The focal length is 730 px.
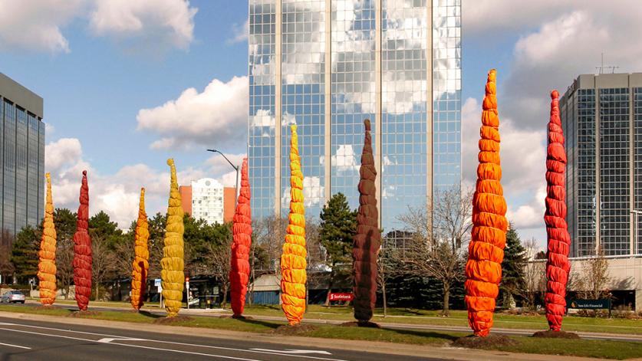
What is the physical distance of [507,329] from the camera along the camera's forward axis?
124 feet

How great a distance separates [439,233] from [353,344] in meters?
34.5

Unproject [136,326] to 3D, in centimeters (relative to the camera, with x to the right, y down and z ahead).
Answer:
(-929, 737, 3659)

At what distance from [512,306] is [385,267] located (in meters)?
11.2

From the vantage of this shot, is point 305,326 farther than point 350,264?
No

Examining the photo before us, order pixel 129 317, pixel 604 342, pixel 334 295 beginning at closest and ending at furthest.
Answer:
1. pixel 604 342
2. pixel 129 317
3. pixel 334 295

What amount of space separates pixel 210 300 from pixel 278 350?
1590 inches

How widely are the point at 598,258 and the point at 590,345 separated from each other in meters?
35.5

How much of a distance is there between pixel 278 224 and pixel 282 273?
4542 centimetres

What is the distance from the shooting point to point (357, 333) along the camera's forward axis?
92.8 ft

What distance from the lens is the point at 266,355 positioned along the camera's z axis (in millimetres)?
22500

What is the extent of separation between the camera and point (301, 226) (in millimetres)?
30875

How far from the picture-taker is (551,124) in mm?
28688

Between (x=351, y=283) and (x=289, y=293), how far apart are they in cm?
4641

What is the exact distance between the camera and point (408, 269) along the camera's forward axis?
60.7 meters

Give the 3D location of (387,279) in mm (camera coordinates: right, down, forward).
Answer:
(6098, 9041, 66500)

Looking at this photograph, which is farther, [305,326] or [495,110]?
[305,326]

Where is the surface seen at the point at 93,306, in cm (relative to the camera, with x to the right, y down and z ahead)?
(-2035, 1124, 6500)

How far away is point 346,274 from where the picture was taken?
232 feet

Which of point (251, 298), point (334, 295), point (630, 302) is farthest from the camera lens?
point (251, 298)

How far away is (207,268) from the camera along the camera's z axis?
7131cm

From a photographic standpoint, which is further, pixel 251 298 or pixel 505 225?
pixel 251 298

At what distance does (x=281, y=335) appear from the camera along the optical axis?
2952 centimetres
